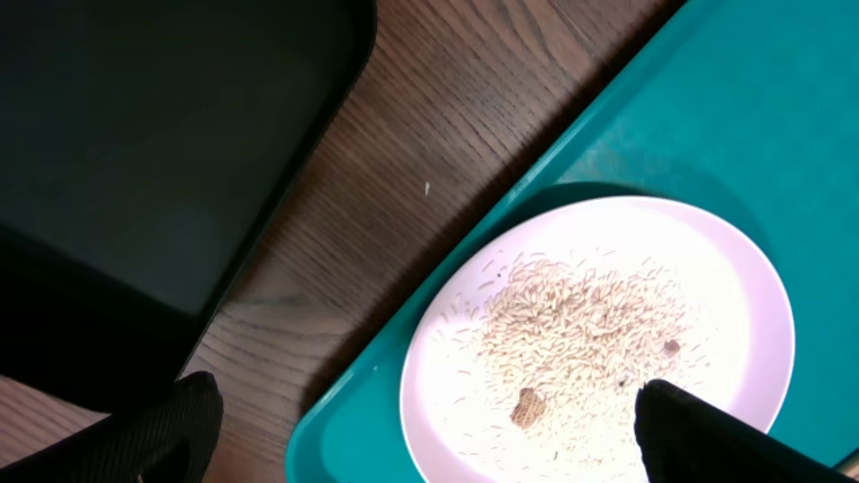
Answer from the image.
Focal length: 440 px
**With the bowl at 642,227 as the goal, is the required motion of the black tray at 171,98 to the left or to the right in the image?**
right

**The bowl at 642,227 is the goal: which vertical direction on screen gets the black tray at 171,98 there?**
down

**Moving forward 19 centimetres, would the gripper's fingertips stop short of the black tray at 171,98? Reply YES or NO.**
NO

